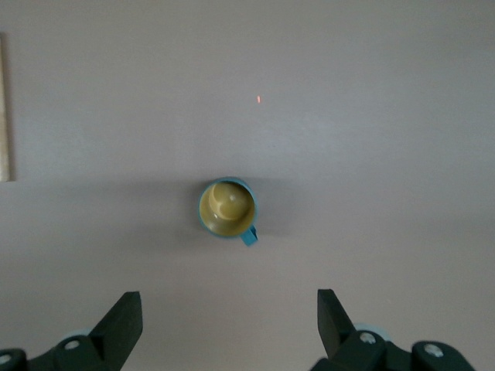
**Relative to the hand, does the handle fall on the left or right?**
It's right for the handle.

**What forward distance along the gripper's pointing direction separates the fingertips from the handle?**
That'd be 320 mm.

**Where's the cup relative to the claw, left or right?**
Left, as far as I can tell.

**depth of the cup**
I'd estimate 500 mm.

